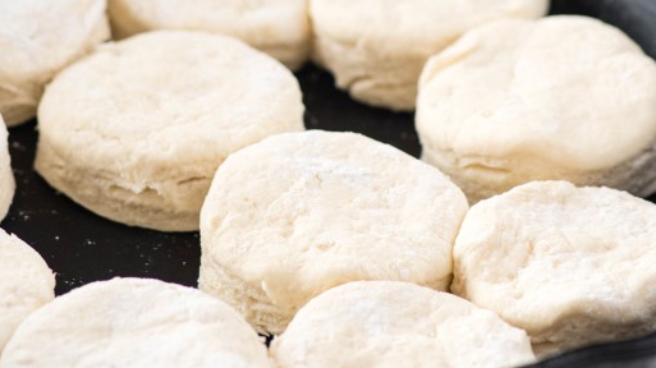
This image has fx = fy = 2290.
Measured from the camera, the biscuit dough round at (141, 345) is 56.6 centimetres away.
